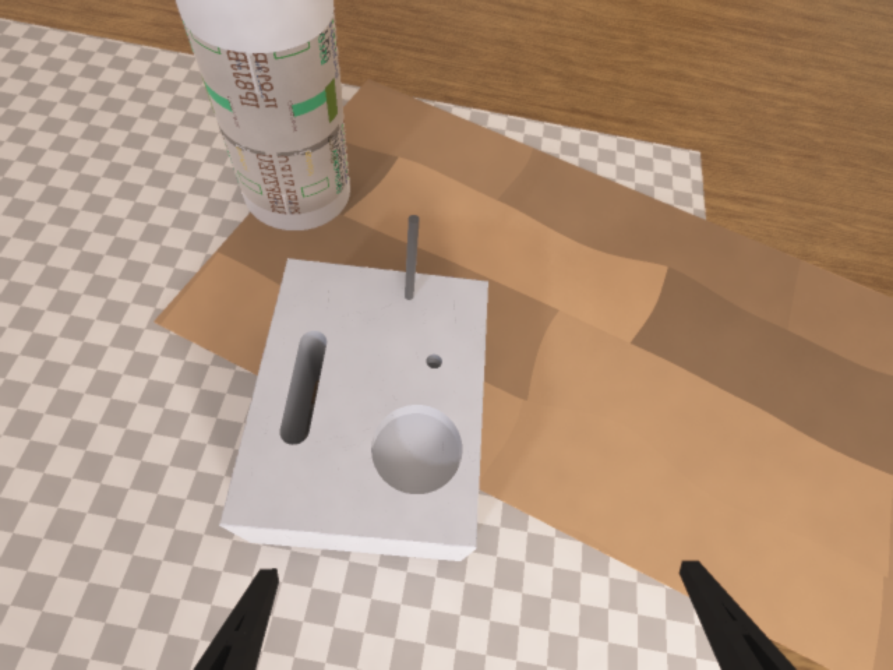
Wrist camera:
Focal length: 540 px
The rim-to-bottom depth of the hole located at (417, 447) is 1.1 cm.
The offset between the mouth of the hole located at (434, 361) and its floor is 0.9 cm.
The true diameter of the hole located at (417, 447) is 3.7 cm.
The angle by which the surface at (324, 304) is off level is 0°.
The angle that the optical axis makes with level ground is 62°.
